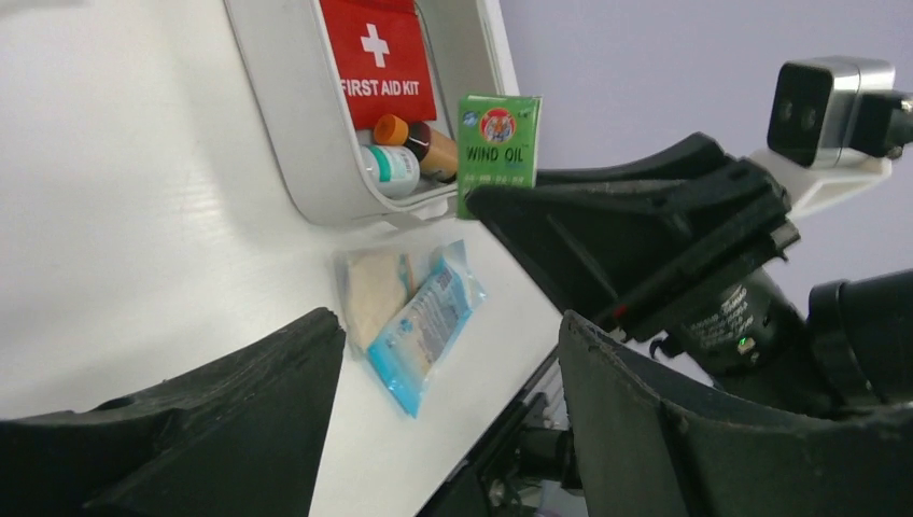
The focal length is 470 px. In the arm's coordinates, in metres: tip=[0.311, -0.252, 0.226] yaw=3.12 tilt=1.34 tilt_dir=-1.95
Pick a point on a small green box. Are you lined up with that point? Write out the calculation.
Small green box: pixel (499, 119)
Going straight down, the gripper lands at: (146, 346)
Error right in the picture ≈ 0.034 m
Error up in the picture ≈ 0.089 m
Picture right, in the arm's axes = (cos(yaw), sin(yaw)) = (cos(3.12), sin(3.12)) = (-1.000, 0.022)
Picture up, in the arm's axes = (-sin(yaw), cos(yaw)) = (-0.022, -1.000)
Move = error right × picture right + error up × picture up = 0.034 × (-1.000, 0.022) + 0.089 × (-0.022, -1.000) = (-0.036, -0.088) m
Goal = tip + move = (0.311, -0.252) + (-0.036, -0.088) = (0.275, -0.340) m
Length of the move = √((-0.036)² + (-0.088)²) = 0.095 m
Lined up (within 0.02 m)? 0.095 ≥ 0.02, so no
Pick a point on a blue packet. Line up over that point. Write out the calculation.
Blue packet: pixel (413, 341)
Going straight down, the gripper lands at: (146, 346)
Error right in the picture ≈ 0.223 m
Error up in the picture ≈ 0.022 m
Picture right, in the arm's axes = (cos(yaw), sin(yaw)) = (cos(3.12), sin(3.12)) = (-1.000, 0.022)
Picture up, in the arm's axes = (-sin(yaw), cos(yaw)) = (-0.022, -1.000)
Move = error right × picture right + error up × picture up = 0.223 × (-1.000, 0.022) + 0.022 × (-0.022, -1.000) = (-0.223, -0.017) m
Goal = tip + move = (0.311, -0.252) + (-0.223, -0.017) = (0.088, -0.269) m
Length of the move = √((-0.223)² + (-0.017)²) = 0.224 m
Lined up before the move (within 0.02 m)? 0.224 ≥ 0.02, so no
